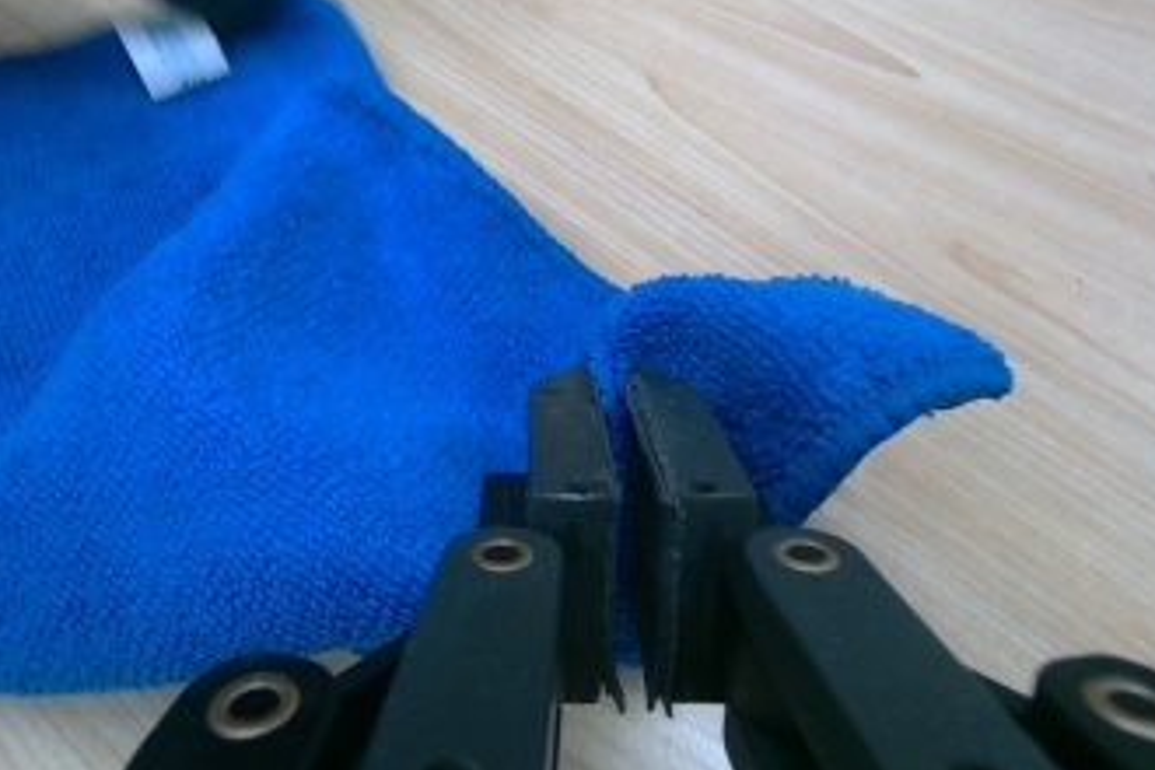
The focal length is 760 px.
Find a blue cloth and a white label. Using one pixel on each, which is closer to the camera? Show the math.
Blue cloth: pixel (190, 316), depth ≈ 15.2 cm
White label: pixel (173, 47), depth ≈ 19.6 cm
Compare the depths: 15.2 < 19.6
Closer: blue cloth
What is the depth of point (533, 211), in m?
0.19
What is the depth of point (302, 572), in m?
0.12
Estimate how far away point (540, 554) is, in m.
0.07
